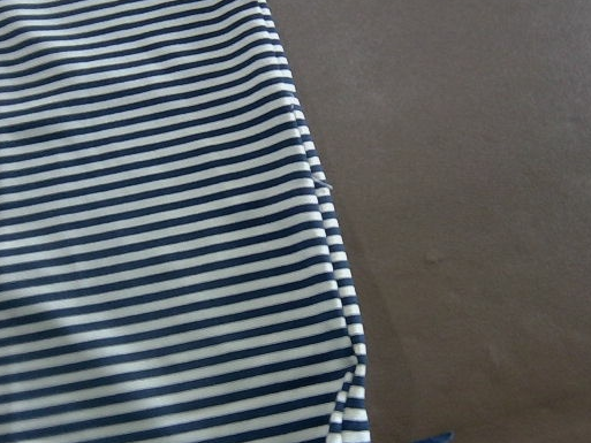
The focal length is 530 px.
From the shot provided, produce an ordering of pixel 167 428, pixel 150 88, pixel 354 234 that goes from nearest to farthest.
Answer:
pixel 167 428
pixel 354 234
pixel 150 88

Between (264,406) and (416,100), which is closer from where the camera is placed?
(264,406)

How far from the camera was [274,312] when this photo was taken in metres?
0.182

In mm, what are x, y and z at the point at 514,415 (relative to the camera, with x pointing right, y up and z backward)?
(70, -62, -171)

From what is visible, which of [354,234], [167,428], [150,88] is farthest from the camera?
[150,88]

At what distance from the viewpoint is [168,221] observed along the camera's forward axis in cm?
19.5

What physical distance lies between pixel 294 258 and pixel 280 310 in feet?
0.060

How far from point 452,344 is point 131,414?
0.108m

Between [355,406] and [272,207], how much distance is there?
73 millimetres

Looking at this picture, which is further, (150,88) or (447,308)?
(150,88)

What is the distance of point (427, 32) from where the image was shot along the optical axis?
0.216 metres

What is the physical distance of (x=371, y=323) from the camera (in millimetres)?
183

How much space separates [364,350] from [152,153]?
10.8 centimetres

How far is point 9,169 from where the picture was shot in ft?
0.676

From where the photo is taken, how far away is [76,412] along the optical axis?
0.175 metres

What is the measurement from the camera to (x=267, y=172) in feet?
0.643

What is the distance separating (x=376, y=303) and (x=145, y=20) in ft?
0.500

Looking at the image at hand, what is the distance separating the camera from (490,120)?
0.203 metres

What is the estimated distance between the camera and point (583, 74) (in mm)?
207

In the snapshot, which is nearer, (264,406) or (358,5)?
(264,406)

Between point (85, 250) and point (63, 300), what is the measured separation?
0.76 inches

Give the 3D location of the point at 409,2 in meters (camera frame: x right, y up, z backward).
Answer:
(0.047, 0.091, -0.221)

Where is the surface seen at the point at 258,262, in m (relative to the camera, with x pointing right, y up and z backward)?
(-0.013, -0.015, -0.187)
